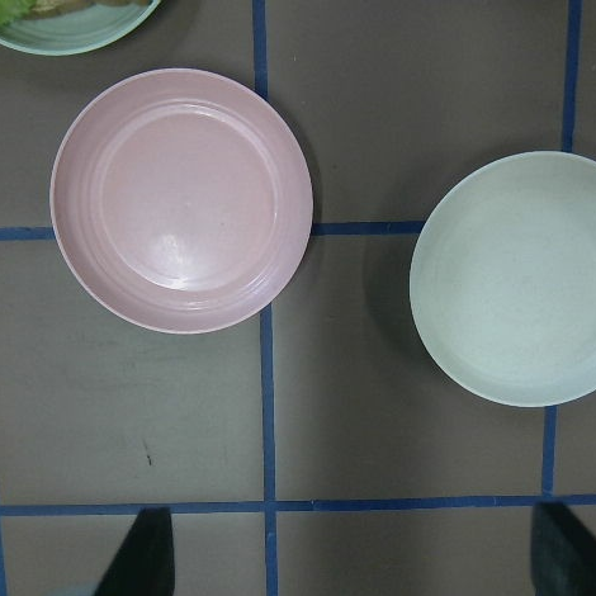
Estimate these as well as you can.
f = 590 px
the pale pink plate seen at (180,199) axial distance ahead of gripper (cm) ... 32.5
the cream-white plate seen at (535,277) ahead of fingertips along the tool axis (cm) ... 32.9
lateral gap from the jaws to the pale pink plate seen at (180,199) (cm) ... left: 11.3
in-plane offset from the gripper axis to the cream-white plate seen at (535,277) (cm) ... right: 17.5; up: 4.5
